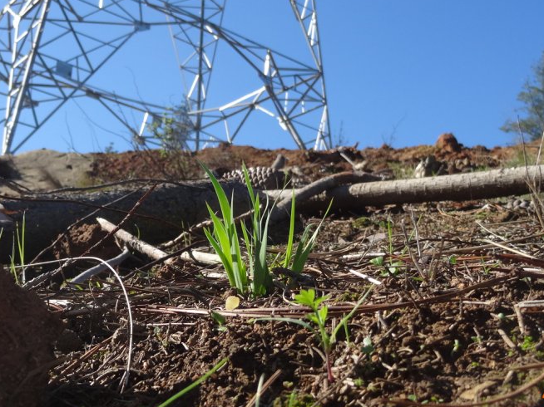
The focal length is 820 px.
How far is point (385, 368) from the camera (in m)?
0.658
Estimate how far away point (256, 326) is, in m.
0.747
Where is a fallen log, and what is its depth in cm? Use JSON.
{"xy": [85, 208], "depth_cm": 142.1}
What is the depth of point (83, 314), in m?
0.854
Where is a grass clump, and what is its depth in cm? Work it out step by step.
Position in the image: (254, 240)
Edges: (205, 167), (294, 272)
Span in pixels = √((294 − 205)² + (272 − 167)²) = 138 px
Actual span ≈ 14.7 cm
Depth = focal length × actual span ÷ span in pixels = 820 × 14.7 ÷ 138 = 87.3 cm
